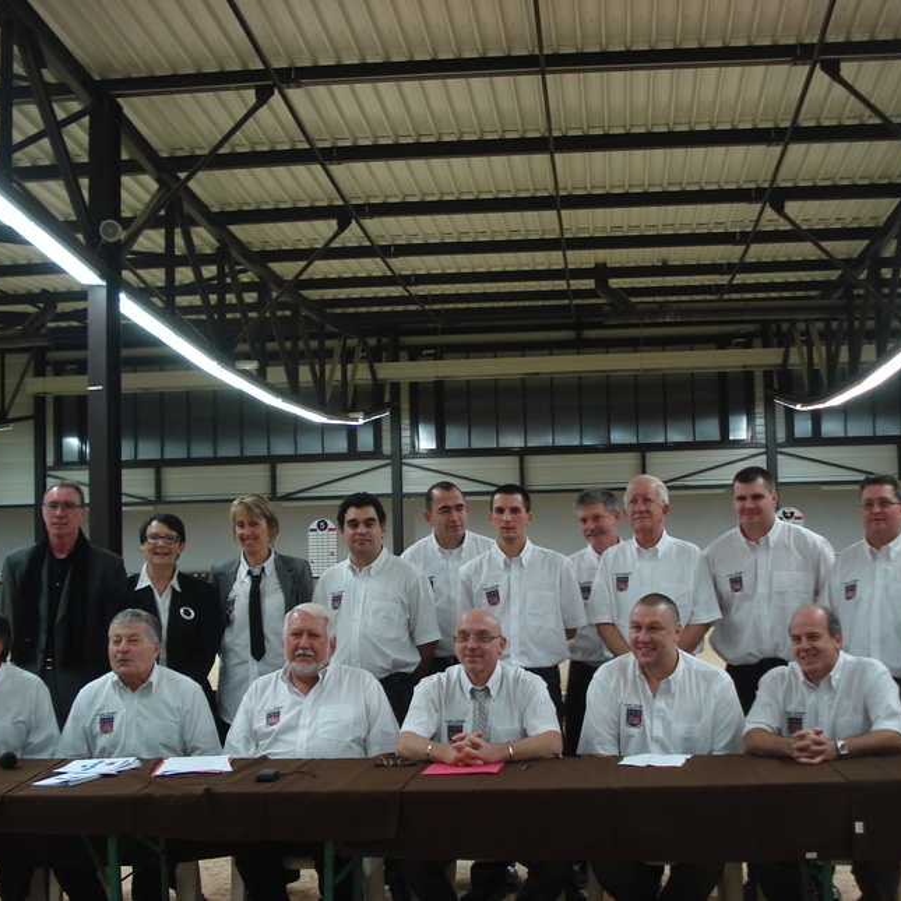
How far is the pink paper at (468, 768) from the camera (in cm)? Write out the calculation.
Edge pixels: (424, 769), (502, 768)
True size ≈ 30.4 cm
Apparent size = sqrt((502 - 424)^2 + (769 - 768)^2) = 78 px
Focal length ≈ 880 px
Distance from the camera = focal length * true size / apparent size = 880 * 30.4 / 78 = 343.0 cm
